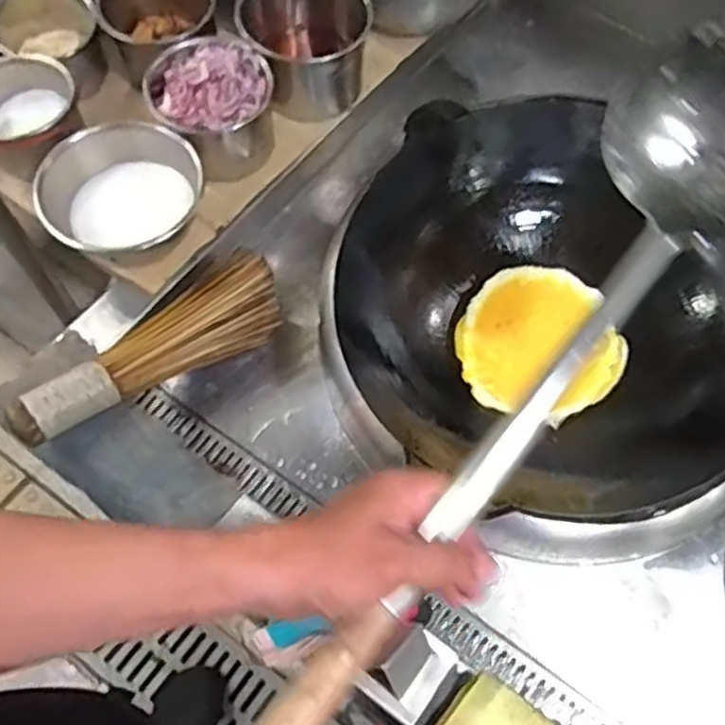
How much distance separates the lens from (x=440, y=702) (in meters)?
0.62

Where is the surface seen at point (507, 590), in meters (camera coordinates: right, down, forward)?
(0.148, 0.233, 0.726)

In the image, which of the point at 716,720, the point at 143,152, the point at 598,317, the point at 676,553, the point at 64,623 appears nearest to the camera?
the point at 64,623

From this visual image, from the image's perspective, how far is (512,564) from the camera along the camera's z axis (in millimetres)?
733

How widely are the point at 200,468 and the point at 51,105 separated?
493 millimetres

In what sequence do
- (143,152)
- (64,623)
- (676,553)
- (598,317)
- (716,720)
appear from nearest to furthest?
(64,623) < (598,317) < (716,720) < (676,553) < (143,152)

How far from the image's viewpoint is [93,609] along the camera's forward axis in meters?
0.37

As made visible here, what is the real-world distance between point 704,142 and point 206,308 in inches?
19.98

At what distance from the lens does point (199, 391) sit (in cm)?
83.9

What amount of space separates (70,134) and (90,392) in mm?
297

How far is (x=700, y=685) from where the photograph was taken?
69.2 cm

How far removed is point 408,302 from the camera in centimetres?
69.3

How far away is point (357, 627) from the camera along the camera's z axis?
1.292 feet

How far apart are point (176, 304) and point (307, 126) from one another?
29.6cm

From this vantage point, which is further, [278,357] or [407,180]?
[278,357]

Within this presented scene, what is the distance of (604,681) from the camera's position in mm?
696

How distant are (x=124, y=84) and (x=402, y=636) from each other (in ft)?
2.44

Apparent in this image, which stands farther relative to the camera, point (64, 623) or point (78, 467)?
point (78, 467)

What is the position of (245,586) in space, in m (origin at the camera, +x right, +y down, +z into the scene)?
(-0.061, 0.119, 0.385)

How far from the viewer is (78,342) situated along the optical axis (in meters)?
0.79

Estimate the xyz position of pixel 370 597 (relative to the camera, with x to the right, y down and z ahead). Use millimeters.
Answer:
(5, 126, 385)

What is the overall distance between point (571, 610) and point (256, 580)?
17.81 inches

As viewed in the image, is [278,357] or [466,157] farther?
[278,357]
